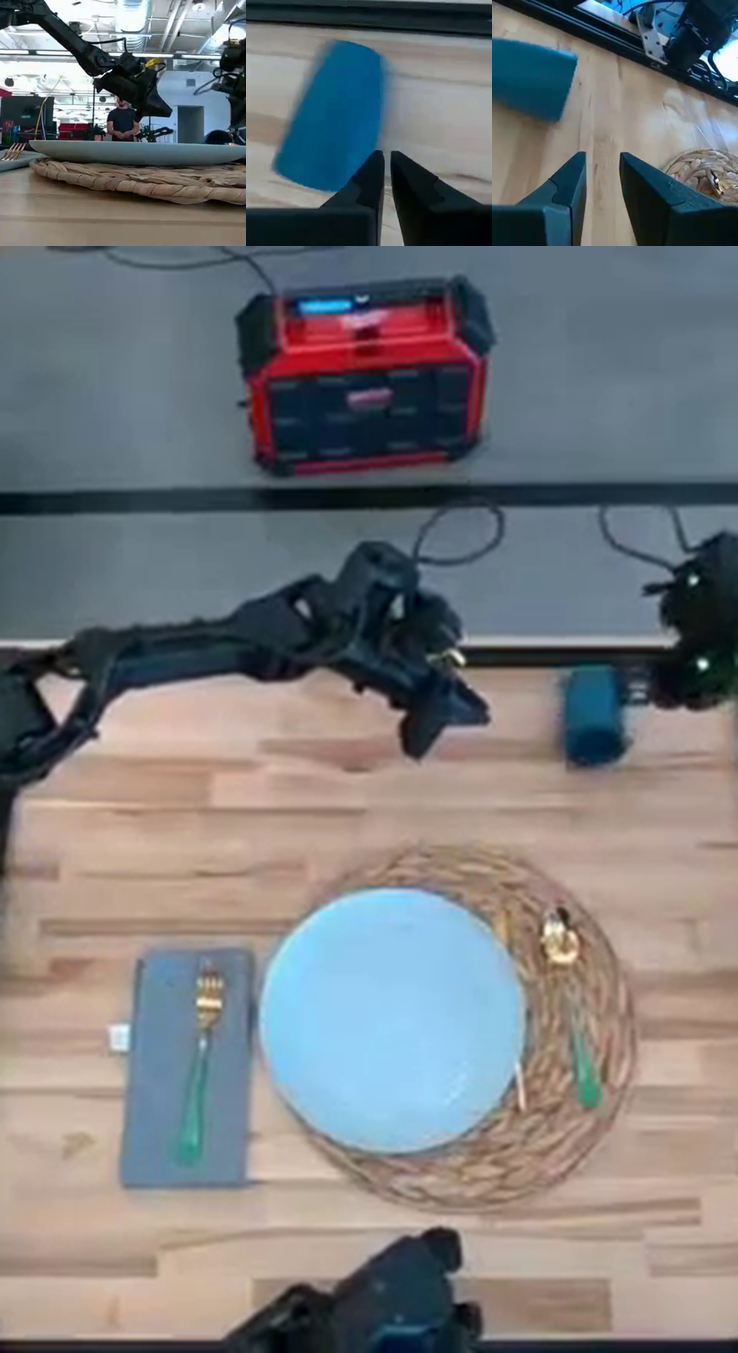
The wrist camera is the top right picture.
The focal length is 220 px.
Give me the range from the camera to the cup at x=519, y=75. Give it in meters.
About 0.195m.

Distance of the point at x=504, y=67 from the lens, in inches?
7.6in or so.

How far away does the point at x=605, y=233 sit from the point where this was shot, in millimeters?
The point at x=605, y=233 sits about 211mm away.

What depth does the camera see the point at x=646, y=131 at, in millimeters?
About 332mm from the camera.

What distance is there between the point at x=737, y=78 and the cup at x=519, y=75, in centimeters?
Straight line: 47.4cm.

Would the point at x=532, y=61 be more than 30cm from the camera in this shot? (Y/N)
N.

